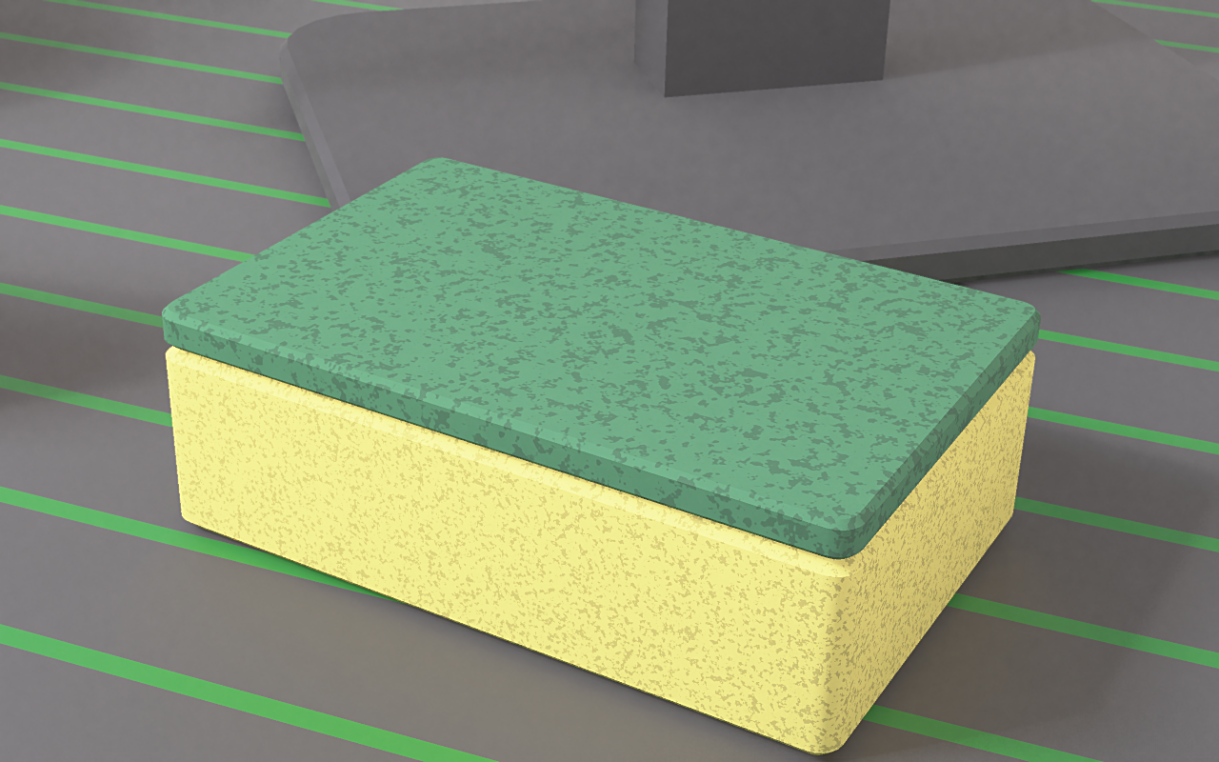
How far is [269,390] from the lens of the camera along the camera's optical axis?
0.282 m

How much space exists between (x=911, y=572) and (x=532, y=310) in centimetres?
6.9

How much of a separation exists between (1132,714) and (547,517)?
0.086 m

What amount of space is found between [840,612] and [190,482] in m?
0.109

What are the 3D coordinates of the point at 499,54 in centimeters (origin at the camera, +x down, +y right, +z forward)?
(-8.0, -2.7, 47.5)

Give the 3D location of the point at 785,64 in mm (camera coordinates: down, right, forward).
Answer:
(-75, 41, 455)

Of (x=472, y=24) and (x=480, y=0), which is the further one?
(x=480, y=0)

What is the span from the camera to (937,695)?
0.272 meters

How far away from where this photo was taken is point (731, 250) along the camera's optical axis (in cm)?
30.9

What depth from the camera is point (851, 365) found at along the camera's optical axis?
27.6 cm

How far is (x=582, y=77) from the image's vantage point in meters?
0.462

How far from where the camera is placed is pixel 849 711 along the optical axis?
25.7 cm

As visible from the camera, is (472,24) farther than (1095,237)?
Yes

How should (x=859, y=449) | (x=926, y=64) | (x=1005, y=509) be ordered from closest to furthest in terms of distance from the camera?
(x=859, y=449) < (x=1005, y=509) < (x=926, y=64)

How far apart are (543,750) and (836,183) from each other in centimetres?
18.3

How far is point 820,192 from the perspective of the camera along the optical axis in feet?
1.323

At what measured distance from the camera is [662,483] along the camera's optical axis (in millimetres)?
251
